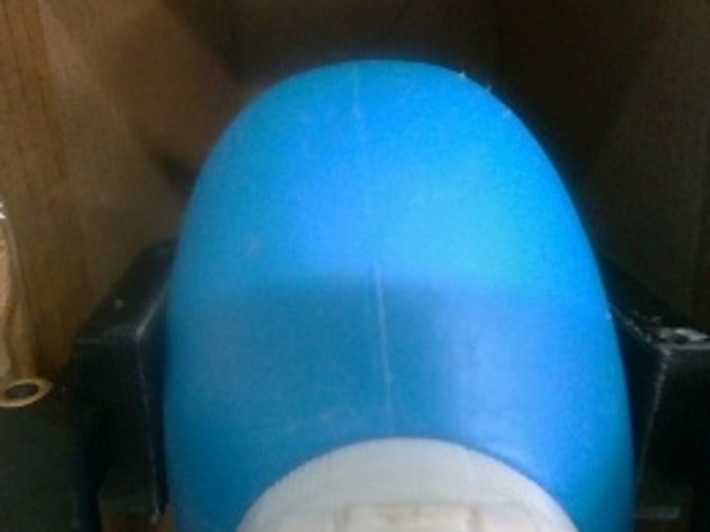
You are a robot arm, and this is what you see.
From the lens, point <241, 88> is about 20 cm away.
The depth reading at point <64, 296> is 7 cm.
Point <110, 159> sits 10 cm from the camera.
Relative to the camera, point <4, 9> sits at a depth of 7 cm.
